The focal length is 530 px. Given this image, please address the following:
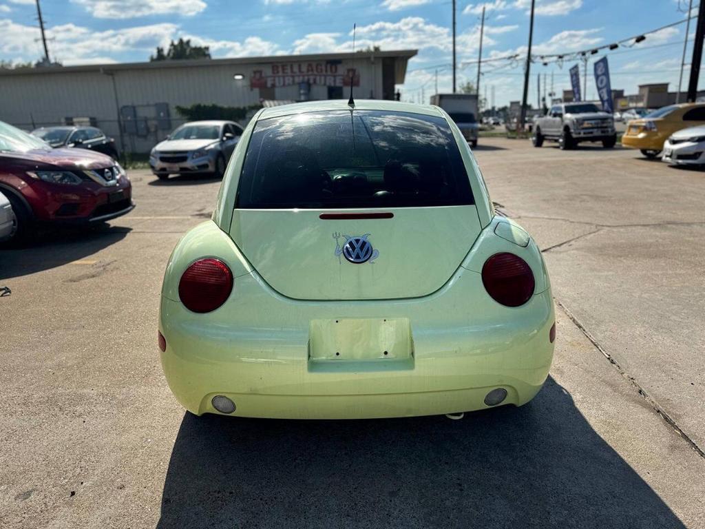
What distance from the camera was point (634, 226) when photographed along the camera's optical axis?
7.41 meters

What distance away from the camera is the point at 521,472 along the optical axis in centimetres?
245

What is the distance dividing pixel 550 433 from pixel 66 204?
647 centimetres

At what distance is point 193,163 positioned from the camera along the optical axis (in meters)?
14.1

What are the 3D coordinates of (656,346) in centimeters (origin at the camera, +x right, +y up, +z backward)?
(213, -57, -373)

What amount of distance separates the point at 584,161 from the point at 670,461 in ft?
51.1

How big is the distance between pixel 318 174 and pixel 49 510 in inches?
76.0

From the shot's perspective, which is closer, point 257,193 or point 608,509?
point 608,509

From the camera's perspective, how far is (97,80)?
2911cm

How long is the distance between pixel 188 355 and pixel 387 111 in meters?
1.88

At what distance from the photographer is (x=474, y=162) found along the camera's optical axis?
2889mm

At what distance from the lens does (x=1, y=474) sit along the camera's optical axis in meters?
2.48

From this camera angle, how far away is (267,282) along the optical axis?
2.33 m

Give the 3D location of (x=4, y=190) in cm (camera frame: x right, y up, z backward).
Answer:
(-438, 93, -669)

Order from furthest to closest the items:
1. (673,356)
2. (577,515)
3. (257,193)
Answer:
(673,356) > (257,193) > (577,515)

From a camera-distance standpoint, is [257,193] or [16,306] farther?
[16,306]

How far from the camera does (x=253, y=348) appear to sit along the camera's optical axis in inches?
87.4

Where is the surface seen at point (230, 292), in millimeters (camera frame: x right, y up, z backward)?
(-529, -121, -2312)

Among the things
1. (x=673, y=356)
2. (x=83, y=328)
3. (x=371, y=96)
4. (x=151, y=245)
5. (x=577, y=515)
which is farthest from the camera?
(x=371, y=96)

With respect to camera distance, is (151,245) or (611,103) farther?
(611,103)

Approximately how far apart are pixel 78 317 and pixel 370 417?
10.6ft

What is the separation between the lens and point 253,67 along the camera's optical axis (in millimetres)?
28609

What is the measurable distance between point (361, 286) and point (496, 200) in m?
8.37
